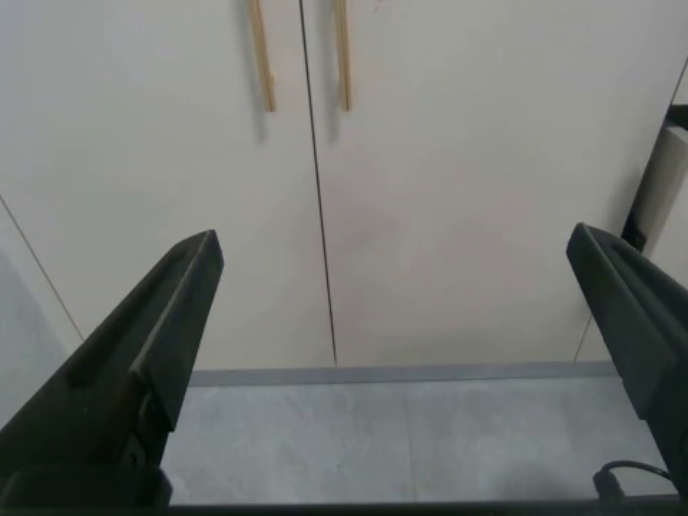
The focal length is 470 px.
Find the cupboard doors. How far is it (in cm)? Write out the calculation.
Position in the image: (480, 187)
Endpoints: (321, 182), (638, 182)
Size in the image = 638 - 321 = 317 px
True size ~ 40.1 cm
Depth = focal length * true size / size in the image = 470 * 40.1 / 317 = 59.5 cm
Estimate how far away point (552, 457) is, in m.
0.78
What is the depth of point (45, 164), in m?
0.56
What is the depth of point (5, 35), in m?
0.47
